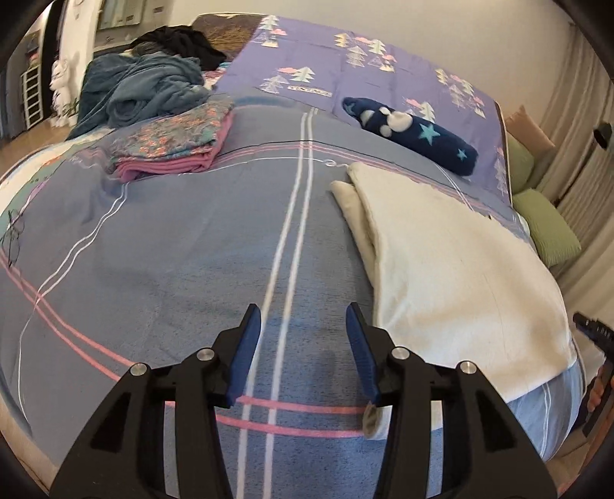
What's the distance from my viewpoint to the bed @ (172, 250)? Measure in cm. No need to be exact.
19 cm

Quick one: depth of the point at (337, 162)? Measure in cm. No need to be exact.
30 cm

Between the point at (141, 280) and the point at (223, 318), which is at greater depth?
the point at (141, 280)

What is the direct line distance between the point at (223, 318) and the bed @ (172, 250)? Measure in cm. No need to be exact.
9 cm

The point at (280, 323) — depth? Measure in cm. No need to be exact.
14 cm

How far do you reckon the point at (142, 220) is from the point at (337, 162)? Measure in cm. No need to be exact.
26 cm

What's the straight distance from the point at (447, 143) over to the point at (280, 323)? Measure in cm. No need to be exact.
55 cm

